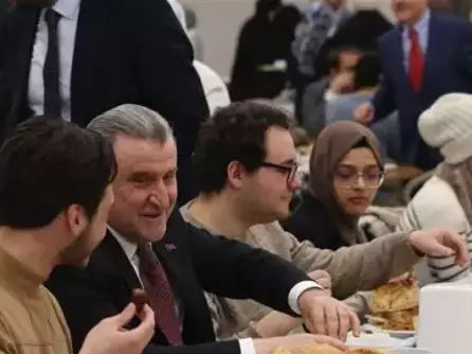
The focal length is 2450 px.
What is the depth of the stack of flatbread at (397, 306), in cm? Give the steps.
Edges: (396, 278), (395, 330)
True size ≈ 15.9 cm
Size in pixels = √((396 − 395)² + (330 − 278)²) = 52 px
Distance from the camera = focal length × true size / size in pixels = 2450 × 15.9 / 52 = 749.1 cm
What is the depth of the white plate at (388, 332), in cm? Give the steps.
Edges: (362, 329), (415, 335)
True size ≈ 15.5 cm
Size in pixels = √((415 − 362)² + (335 − 329)²) = 53 px
Distance from the camera = focal length × true size / size in pixels = 2450 × 15.5 / 53 = 716.5 cm
